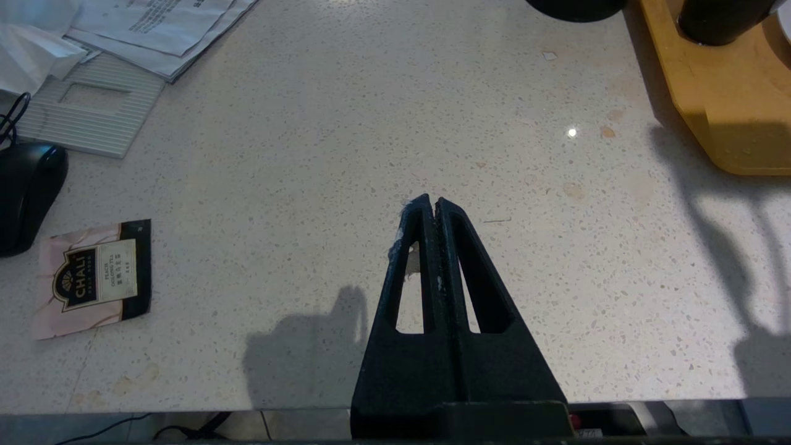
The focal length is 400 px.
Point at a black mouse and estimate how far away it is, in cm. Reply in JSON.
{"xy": [34, 162], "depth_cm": 37.0}
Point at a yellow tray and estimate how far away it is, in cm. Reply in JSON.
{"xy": [729, 81], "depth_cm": 41.8}
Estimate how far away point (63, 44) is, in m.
0.451
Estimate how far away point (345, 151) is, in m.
0.391
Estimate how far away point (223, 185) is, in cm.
38.0
